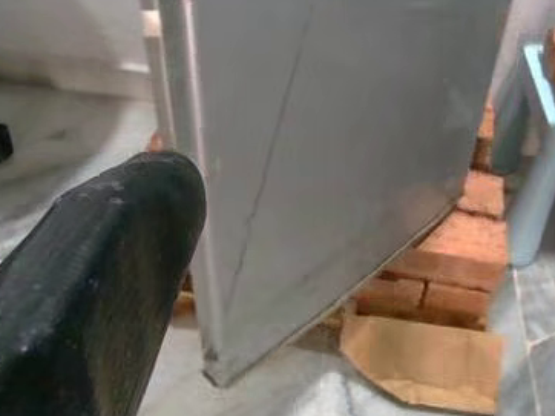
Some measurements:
For this image, determine the depth of pixel (223, 364). Report lengths in millimeters. 586
What's the camera's distance to pixel (347, 358), in millimeters? 896
Determine whether pixel (500, 352) is located at a distance greater than 400 mm from the camera. Return a boolean. True
How far do you reckon pixel (500, 352) is from pixel (347, 358), in millimeters? 218
What distance is pixel (419, 361) from the camera at, in millimeters? 877
whether pixel (216, 295) is farther from the viewer than pixel (253, 359)
Return a boolean. False
